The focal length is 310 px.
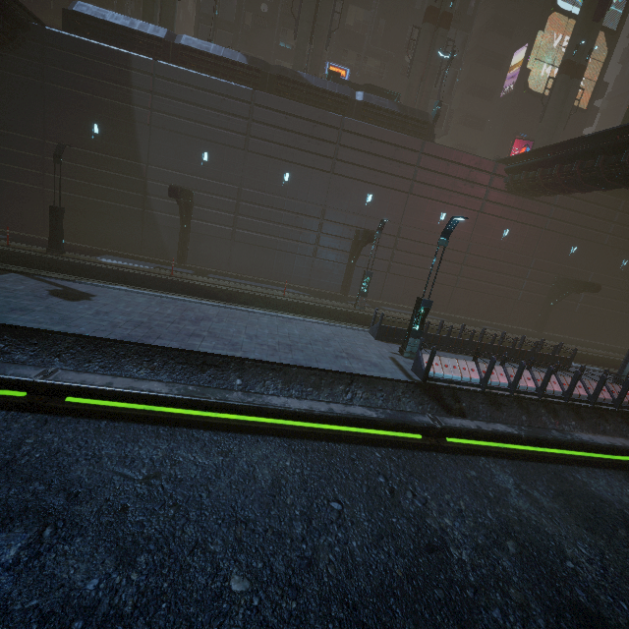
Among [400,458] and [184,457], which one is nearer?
[184,457]

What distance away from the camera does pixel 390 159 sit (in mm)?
22453

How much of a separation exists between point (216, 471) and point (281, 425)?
206 centimetres

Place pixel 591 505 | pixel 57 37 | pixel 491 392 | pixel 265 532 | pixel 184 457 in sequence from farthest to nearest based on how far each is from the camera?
pixel 57 37
pixel 491 392
pixel 591 505
pixel 184 457
pixel 265 532

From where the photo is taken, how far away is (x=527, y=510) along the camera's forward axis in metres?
7.41

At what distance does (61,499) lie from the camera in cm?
527

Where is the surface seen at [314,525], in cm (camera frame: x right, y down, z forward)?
(1, 391, 583)

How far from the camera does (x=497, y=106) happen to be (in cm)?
3416

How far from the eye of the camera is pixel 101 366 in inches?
339

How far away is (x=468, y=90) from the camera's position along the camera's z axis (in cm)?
3544

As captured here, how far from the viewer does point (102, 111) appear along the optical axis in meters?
19.3

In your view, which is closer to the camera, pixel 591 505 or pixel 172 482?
pixel 172 482

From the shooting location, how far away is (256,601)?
446 centimetres

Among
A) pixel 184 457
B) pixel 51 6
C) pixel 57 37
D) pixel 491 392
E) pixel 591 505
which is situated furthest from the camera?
pixel 51 6

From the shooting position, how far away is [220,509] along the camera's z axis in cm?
572

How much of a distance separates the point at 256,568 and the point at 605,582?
666cm

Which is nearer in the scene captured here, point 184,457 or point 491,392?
point 184,457

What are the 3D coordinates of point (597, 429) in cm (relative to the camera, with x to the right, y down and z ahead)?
(1052, 430, 1171)

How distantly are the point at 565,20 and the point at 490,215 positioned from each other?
2406 centimetres

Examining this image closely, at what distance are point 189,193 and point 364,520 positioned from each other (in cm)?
2027

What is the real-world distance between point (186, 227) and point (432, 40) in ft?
79.8

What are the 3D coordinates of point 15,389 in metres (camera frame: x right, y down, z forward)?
(-6.84, 1.72, 7.18)

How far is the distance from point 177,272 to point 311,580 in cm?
1772
